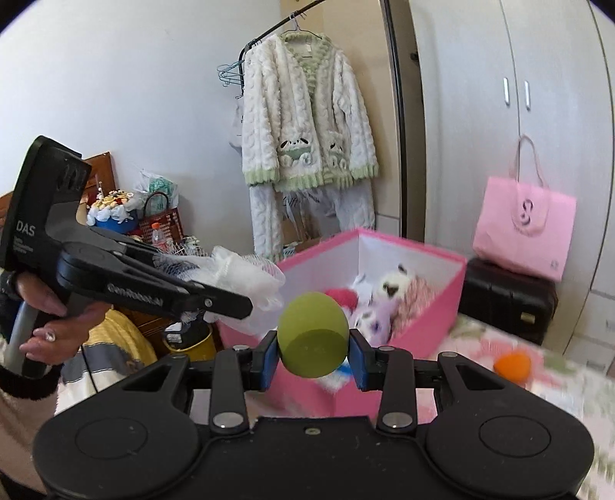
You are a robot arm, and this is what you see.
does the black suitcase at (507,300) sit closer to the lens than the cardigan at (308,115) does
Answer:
Yes
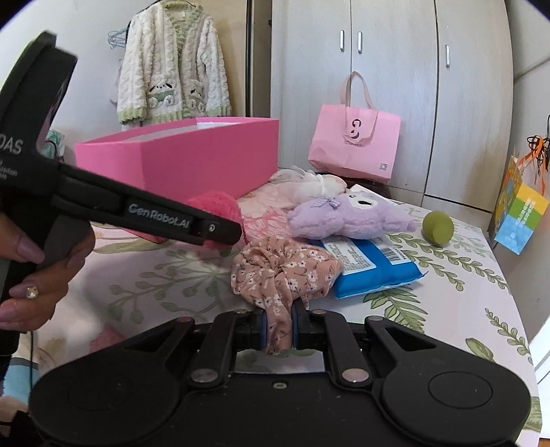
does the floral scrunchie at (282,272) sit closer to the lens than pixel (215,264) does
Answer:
Yes
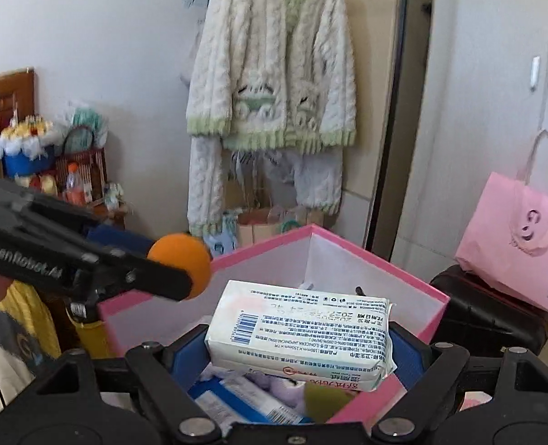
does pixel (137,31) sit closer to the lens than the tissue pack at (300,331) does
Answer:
No
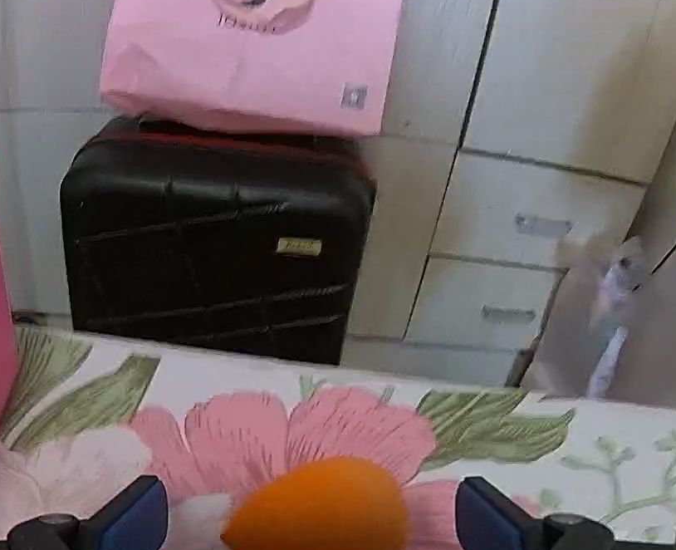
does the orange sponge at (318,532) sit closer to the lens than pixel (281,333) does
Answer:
Yes
